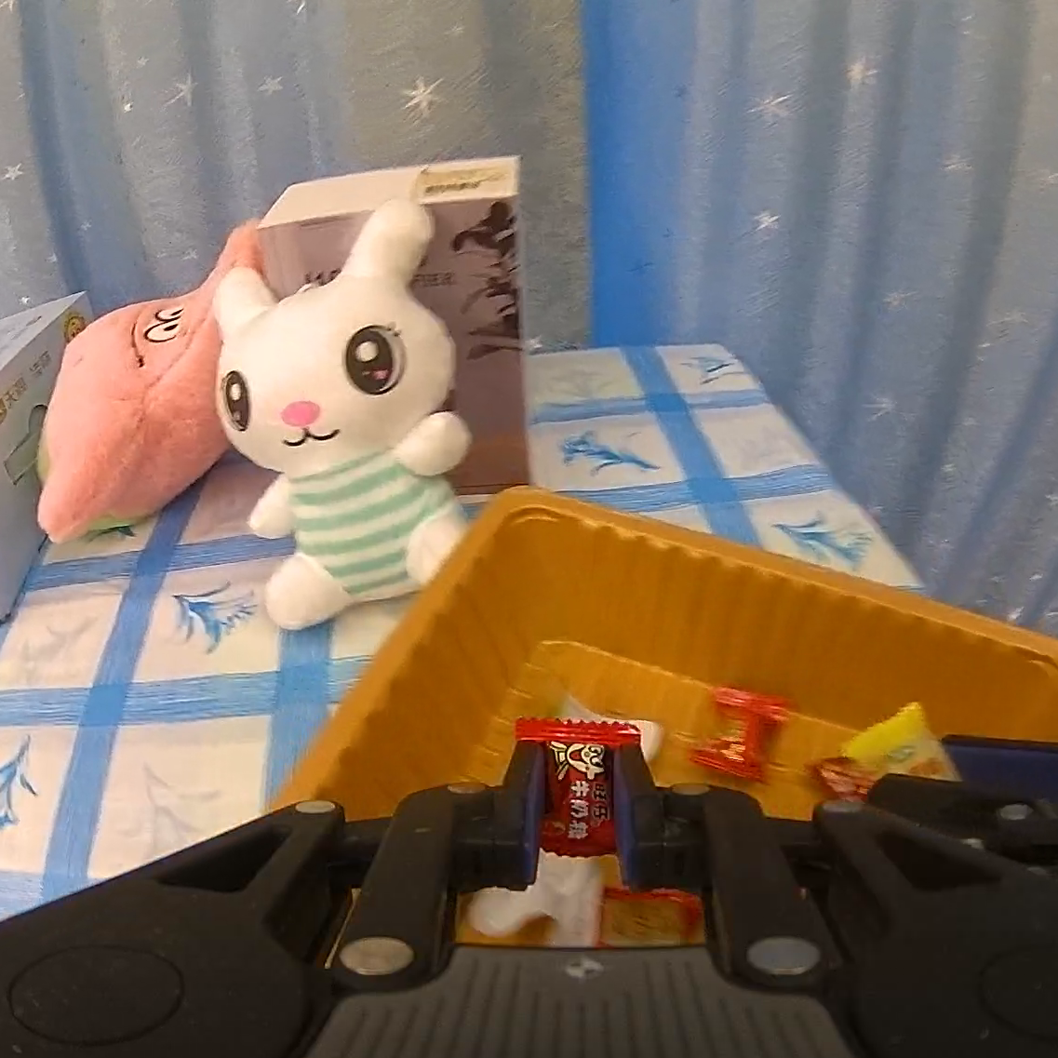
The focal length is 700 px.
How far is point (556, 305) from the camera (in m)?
0.547
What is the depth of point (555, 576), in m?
0.312
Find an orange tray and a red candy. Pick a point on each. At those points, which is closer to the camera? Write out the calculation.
Orange tray: at (633, 615), depth ≈ 30.8 cm
Red candy: at (581, 749), depth ≈ 15.0 cm
Compare the depths: 15.0 < 30.8
Closer: red candy
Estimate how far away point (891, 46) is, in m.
0.353
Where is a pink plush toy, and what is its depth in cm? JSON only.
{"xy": [131, 430], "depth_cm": 33.9}
